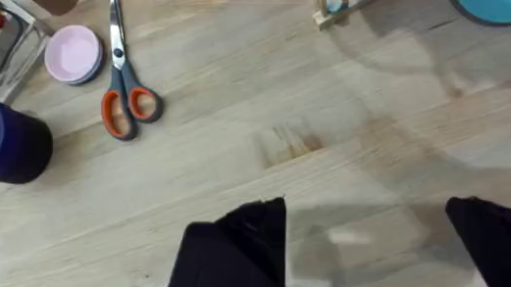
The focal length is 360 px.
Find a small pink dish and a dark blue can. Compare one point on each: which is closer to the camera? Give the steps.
Small pink dish: at (74, 53), depth ≈ 48.0 cm
Dark blue can: at (9, 142), depth ≈ 41.3 cm
Depths: 41.3 < 48.0
Closer: dark blue can
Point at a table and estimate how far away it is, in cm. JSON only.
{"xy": [367, 147], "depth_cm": 40.6}
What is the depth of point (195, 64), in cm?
45.9
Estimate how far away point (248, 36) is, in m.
0.452
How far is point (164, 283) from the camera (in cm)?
42.2
